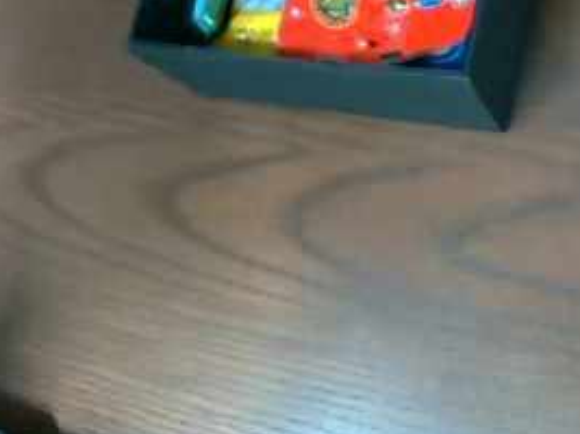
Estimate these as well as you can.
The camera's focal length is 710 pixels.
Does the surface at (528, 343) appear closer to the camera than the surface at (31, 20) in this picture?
yes

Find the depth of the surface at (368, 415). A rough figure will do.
383 mm

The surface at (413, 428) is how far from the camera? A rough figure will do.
369 mm

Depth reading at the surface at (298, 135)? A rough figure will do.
441 mm

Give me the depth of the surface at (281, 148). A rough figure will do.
445 mm

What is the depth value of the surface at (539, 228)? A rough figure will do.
359 mm

